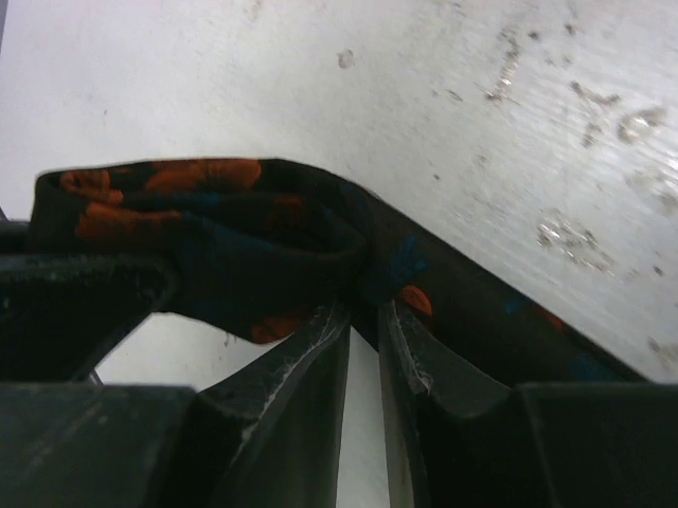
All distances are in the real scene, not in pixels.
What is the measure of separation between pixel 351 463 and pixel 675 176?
0.457 feet

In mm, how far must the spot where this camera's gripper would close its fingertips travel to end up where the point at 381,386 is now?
26

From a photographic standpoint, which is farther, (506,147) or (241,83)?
(241,83)

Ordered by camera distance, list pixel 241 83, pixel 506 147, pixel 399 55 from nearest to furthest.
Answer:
pixel 506 147 < pixel 399 55 < pixel 241 83

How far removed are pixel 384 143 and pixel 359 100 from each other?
0.064 ft

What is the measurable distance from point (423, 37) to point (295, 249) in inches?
3.15

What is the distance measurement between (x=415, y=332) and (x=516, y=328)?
32mm

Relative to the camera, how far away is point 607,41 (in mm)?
111

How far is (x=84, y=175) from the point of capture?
11.8cm

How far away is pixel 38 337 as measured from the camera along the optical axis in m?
0.11

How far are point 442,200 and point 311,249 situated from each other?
4.4 cm

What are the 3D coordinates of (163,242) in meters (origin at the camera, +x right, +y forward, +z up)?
(-0.045, 0.123, 0.003)

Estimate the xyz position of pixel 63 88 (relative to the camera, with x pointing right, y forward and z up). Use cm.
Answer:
(-18.8, 32.5, 11.3)

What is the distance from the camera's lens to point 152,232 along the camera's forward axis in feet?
0.39

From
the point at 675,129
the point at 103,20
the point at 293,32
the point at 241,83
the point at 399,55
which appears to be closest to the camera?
the point at 675,129

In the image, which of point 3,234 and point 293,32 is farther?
point 293,32

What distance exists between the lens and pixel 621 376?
0.11 metres

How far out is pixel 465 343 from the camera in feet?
0.42

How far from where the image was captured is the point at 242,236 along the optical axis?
127mm

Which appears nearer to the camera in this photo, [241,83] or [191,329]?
[241,83]

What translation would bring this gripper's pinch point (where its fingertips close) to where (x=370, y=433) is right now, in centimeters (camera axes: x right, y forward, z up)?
(0.3, 1.5, -4.6)

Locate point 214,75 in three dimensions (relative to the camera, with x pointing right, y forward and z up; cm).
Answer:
(-5.7, 21.6, 8.3)

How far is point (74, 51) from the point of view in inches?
12.29

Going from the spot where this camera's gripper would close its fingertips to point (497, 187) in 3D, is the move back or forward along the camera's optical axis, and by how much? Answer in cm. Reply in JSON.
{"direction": "back", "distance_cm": 1.8}

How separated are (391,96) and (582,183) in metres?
0.07

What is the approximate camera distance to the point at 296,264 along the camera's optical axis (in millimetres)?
127

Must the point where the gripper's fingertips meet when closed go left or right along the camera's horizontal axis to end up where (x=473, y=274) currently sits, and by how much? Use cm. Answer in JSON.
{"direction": "right", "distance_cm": 3.1}
